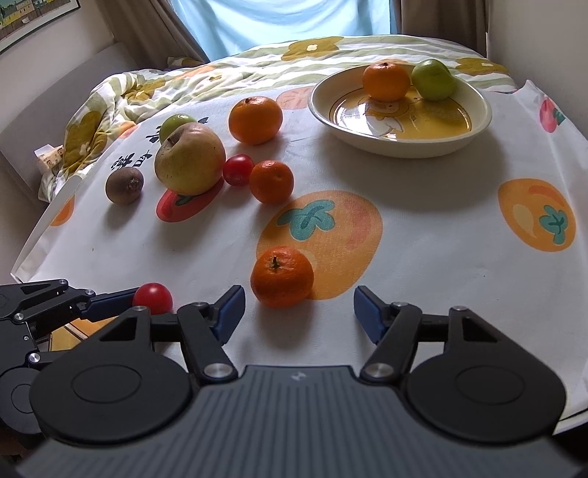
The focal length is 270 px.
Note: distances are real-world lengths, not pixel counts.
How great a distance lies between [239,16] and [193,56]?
1.357 ft

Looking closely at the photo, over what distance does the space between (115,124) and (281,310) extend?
1.156 m

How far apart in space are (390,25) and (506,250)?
5.128ft

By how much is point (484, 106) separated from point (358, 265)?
220 mm

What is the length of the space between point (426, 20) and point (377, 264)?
149.0cm

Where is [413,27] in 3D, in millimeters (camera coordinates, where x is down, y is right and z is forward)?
(-1045, 607, 1050)

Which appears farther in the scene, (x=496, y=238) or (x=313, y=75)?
(x=313, y=75)

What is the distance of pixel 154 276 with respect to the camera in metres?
0.213

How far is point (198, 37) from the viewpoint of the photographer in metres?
1.401

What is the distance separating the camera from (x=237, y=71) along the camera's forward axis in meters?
1.045

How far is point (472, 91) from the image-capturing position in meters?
0.240

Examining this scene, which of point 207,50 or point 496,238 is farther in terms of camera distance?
point 207,50

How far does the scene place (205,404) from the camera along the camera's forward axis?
45 mm

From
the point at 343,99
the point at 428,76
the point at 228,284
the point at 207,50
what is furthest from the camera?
the point at 207,50

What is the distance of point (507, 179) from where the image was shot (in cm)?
19.5

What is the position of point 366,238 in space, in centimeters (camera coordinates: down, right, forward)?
(0.8, 4.9, 19.3)

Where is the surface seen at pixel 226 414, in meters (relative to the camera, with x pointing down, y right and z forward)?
(0.036, -0.014, 0.043)

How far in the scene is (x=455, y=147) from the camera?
0.661ft

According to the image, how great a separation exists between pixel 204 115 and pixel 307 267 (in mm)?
344

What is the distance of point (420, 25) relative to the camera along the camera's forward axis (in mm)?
1026

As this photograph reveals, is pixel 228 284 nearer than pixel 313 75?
Yes

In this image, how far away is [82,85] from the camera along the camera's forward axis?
0.997 m

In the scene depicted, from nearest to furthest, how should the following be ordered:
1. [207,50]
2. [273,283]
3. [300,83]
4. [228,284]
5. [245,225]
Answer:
[273,283] → [228,284] → [245,225] → [300,83] → [207,50]
